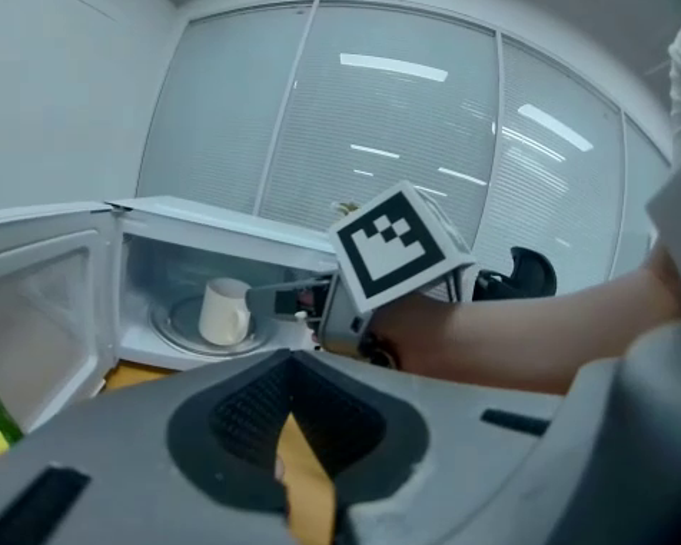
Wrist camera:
how far pixel column 243, row 86 from pixel column 268, row 95
(in cm) Round it.
Answer:
19
depth check: pixel column 193, row 386 beyond pixel column 398, row 322? Return a boolean.
Answer:
False
distance from camera to pixel column 221, row 372 (cm)? Round it.
Answer:
7
Measure the straight-line distance from pixel column 394, row 123 to pixel column 221, row 372. (in cm) Round it.
Answer:
117
